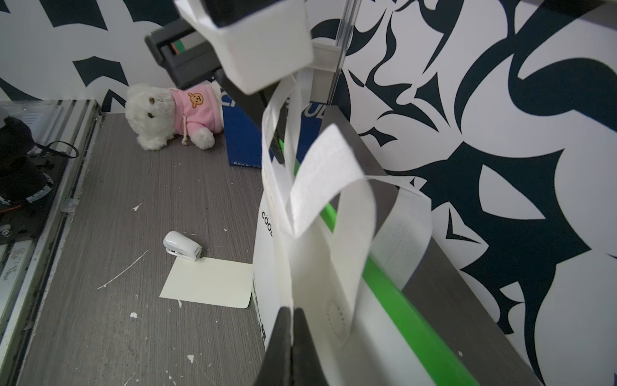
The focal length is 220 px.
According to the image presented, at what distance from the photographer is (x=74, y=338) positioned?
0.952 ft

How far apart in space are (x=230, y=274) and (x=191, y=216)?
138mm

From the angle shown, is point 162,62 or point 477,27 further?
point 477,27

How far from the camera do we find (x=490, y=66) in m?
0.375

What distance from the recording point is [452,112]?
44.0 centimetres

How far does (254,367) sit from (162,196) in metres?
0.339

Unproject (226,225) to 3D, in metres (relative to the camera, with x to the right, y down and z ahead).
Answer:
(-0.139, 0.057, 0.425)

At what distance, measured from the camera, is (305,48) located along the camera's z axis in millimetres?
78

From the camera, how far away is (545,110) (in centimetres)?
32.3

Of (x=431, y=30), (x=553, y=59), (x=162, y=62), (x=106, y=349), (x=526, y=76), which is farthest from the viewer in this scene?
(x=431, y=30)

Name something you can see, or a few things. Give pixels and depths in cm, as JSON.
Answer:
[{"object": "navy bag", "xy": [240, 140], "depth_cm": 45.8}, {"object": "white teddy bear", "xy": [167, 113], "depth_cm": 49.0}, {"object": "stapler", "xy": [182, 245], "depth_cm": 35.5}]

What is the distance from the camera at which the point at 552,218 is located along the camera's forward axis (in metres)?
0.329

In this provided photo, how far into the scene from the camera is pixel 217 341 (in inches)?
12.29

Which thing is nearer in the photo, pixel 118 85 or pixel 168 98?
pixel 168 98

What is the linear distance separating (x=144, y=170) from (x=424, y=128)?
25.11 inches

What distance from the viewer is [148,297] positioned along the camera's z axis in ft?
1.089

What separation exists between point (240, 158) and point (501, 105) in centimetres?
50.1

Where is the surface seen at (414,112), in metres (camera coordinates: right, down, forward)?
(0.281, -0.184, 0.517)
